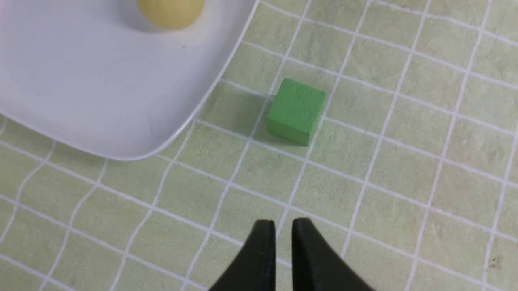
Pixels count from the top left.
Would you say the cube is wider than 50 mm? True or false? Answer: False
